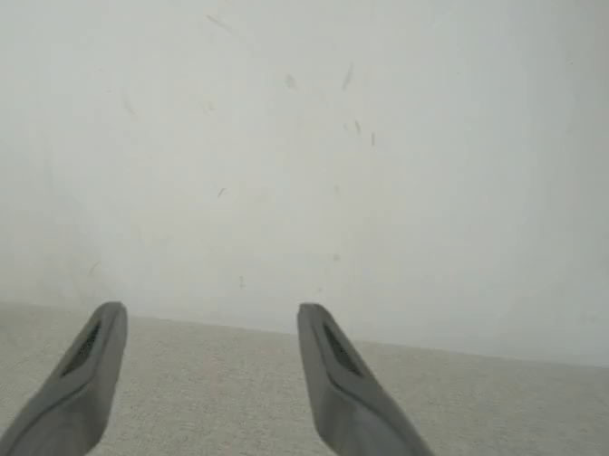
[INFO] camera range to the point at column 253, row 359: 42.2 cm
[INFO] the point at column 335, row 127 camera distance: 54.2 cm
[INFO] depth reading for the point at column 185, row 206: 58.4 cm
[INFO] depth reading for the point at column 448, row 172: 55.6 cm
